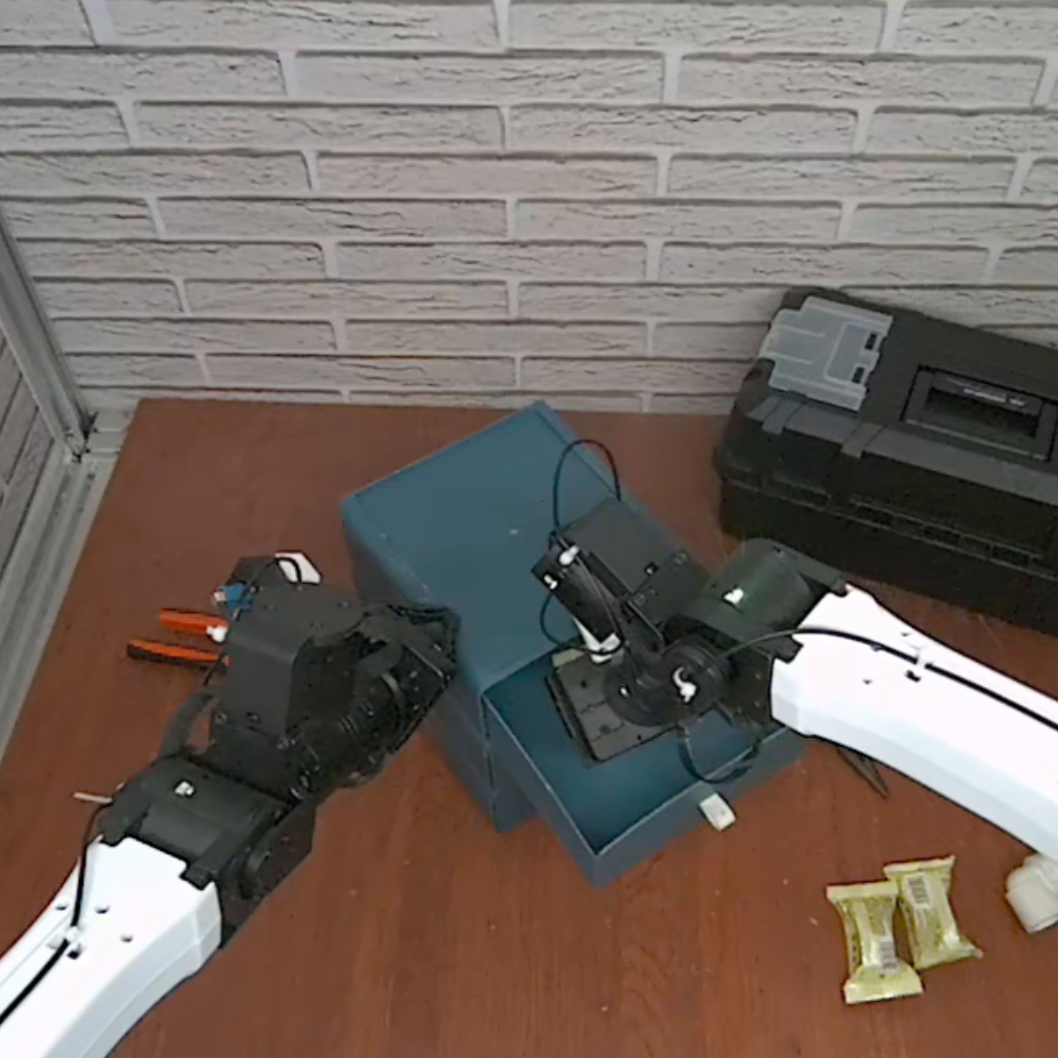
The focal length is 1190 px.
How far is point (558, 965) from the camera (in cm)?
88.6
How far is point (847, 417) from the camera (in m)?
1.002
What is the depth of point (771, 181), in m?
1.055
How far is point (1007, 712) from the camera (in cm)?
52.7
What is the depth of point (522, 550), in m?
0.850
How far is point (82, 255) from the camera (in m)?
1.116
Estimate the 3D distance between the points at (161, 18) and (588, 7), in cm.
33.9
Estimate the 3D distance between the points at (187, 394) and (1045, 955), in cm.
96.3
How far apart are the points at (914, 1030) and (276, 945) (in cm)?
47.3
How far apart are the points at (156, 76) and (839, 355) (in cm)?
62.0
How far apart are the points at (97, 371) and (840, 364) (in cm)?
74.7
